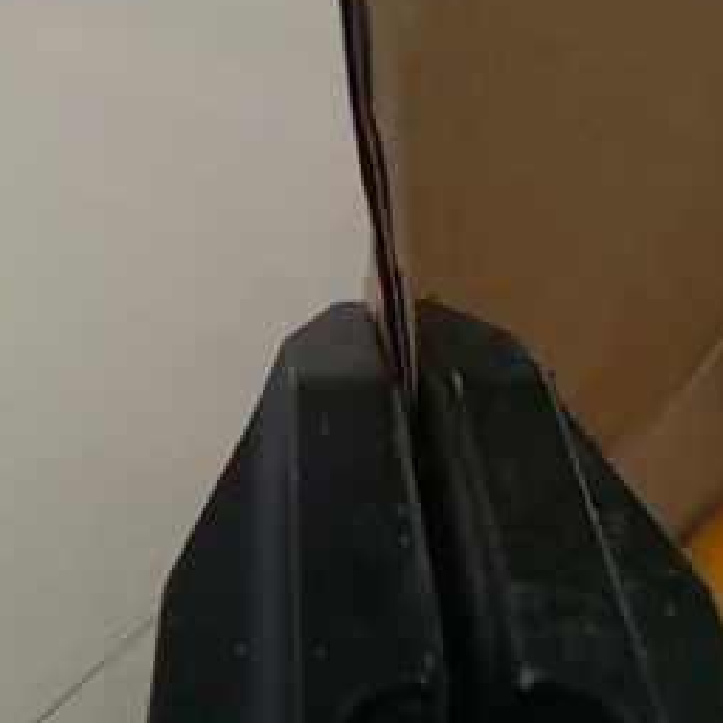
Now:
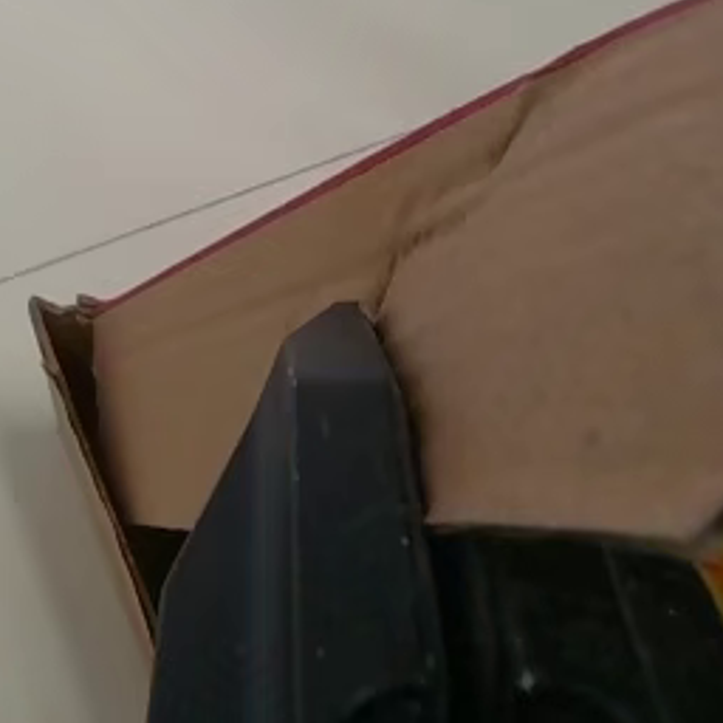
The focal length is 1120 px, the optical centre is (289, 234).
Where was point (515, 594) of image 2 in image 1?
on the gripper
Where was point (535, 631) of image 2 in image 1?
on the gripper
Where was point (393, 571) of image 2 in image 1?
on the gripper
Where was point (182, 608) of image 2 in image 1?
on the gripper
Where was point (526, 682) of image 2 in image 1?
on the gripper
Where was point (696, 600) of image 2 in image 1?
on the gripper
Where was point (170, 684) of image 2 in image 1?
on the gripper
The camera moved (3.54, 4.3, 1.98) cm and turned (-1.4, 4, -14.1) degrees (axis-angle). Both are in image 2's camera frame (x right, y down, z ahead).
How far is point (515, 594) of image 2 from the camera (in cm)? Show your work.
Match in image 1: it moves with the camera, so can't triangulate
Estimated depth ≈ 6.2 cm
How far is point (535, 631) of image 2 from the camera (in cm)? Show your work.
Match in image 1: it moves with the camera, so can't triangulate
Estimated depth ≈ 6.0 cm
